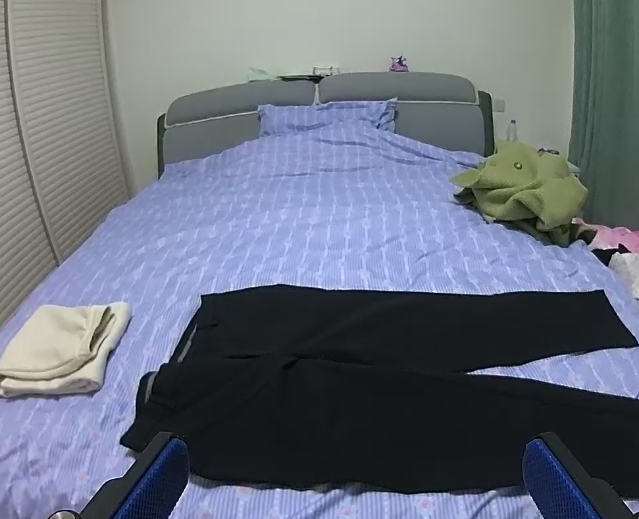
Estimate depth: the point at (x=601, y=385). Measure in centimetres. Roughly 55.1 centimetres from the viewpoint.
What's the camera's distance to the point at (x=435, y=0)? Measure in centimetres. I'd say 194.3 centimetres.
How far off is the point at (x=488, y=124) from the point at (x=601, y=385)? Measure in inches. Straight line: 71.7 inches.
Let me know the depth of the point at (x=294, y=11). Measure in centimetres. Somewhere near 204.4 centimetres.
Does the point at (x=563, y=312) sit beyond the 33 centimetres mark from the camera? Yes.
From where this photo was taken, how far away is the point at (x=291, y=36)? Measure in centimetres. That's 210.9 centimetres.
